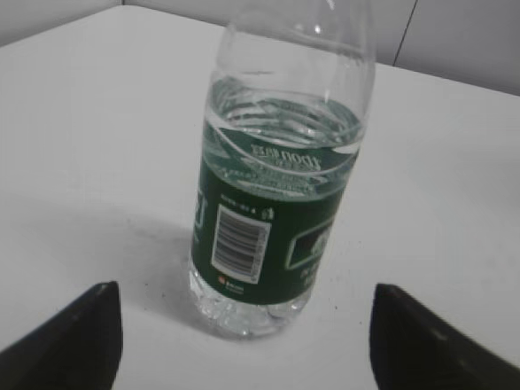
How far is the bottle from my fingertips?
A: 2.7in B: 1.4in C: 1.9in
C

